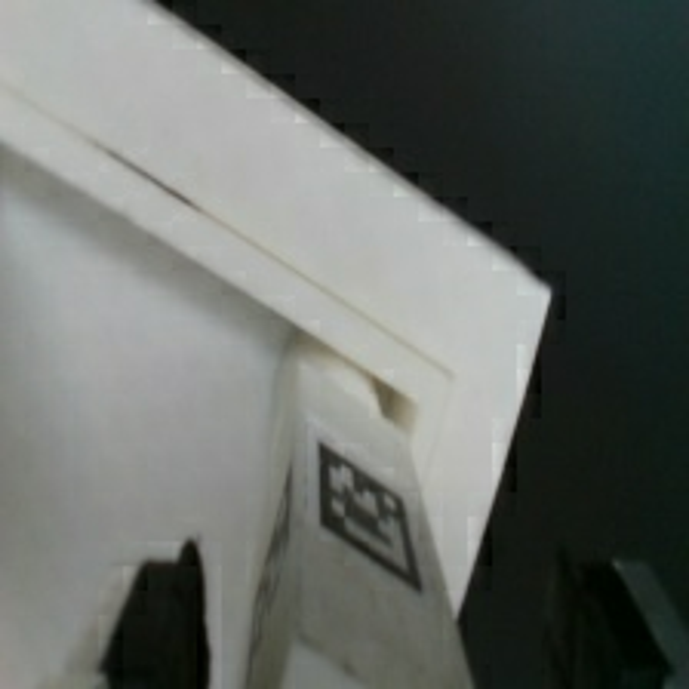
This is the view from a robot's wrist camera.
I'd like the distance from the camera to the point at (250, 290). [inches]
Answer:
4.8 in
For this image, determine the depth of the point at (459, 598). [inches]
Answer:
5.7 in
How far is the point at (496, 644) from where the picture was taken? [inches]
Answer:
7.3 in
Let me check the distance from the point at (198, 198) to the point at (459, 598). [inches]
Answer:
3.8 in
